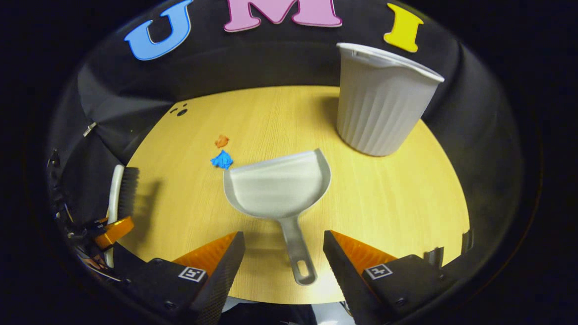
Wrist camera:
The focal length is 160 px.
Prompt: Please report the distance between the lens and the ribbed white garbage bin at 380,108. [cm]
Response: 23.3 centimeters

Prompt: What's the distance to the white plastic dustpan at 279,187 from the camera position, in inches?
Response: 12.1 inches

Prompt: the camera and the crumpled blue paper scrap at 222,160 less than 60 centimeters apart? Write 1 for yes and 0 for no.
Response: 1

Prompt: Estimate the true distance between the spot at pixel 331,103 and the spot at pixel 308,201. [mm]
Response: 404 millimeters

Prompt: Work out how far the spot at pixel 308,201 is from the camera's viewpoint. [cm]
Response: 28.4 centimeters

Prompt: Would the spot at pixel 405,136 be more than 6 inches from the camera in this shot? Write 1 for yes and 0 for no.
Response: 1

